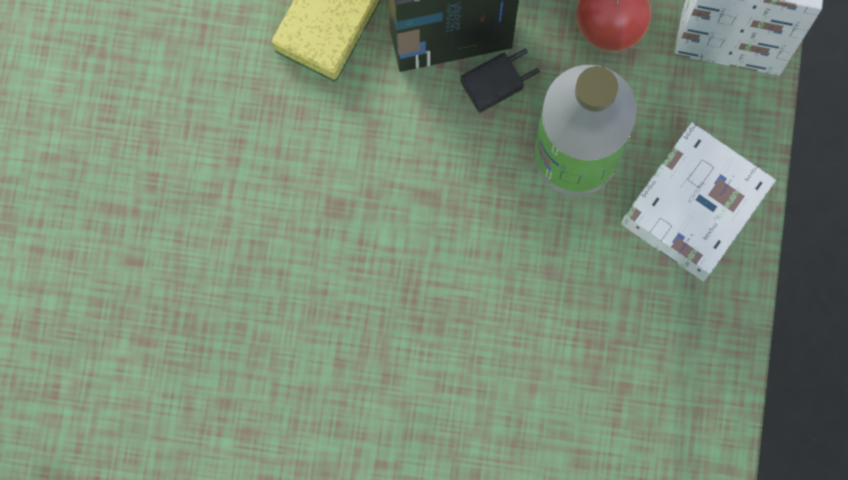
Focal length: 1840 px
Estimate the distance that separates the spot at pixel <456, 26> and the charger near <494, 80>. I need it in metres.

0.08 m or so.

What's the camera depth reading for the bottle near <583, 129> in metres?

Around 1.33 m.

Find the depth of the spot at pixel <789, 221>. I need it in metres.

2.44 m from the camera.

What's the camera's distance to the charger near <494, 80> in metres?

Estimated at 1.48 m.

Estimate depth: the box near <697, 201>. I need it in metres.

Looks like 1.45 m.

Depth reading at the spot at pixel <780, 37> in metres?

About 1.42 m.

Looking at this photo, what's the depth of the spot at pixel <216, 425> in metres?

The spot at pixel <216, 425> sits about 1.45 m away.

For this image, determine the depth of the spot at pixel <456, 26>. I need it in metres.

About 1.42 m.

